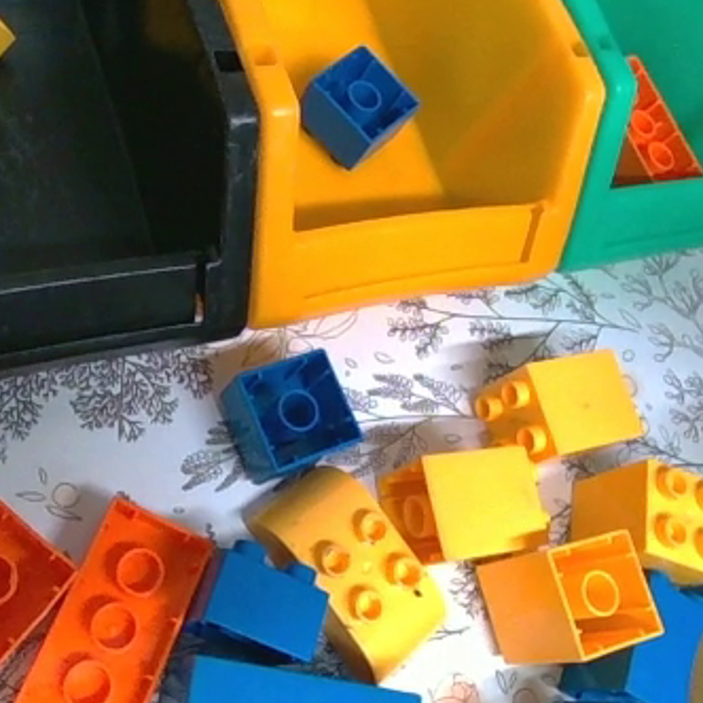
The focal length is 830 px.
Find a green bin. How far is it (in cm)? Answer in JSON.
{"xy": [685, 219], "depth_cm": 31.4}
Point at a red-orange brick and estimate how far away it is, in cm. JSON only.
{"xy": [651, 134], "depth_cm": 34.6}
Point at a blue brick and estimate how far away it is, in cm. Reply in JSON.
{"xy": [356, 104], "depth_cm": 29.3}
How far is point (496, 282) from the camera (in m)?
0.285
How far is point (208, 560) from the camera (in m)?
0.232
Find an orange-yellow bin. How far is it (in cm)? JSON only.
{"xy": [481, 1], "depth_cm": 28.7}
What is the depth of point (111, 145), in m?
0.281
